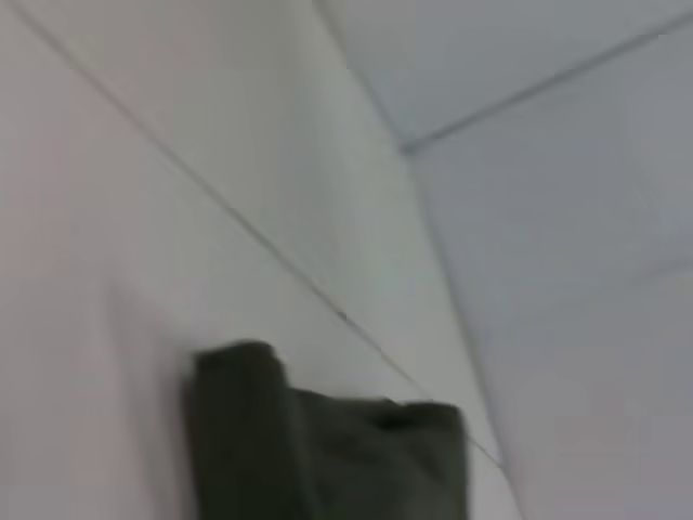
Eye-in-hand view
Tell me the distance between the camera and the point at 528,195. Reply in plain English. In camera coordinates, the point at 528,195 has a depth of 101.2 cm.
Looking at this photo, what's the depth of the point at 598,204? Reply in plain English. Seen from the camera, the point at 598,204 lies at a depth of 95.3 cm.
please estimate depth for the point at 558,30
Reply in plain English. The distance between the lens and the point at 558,30 is 101.8 cm.
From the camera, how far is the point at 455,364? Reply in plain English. The point at 455,364 sits 85.0 cm from the camera.
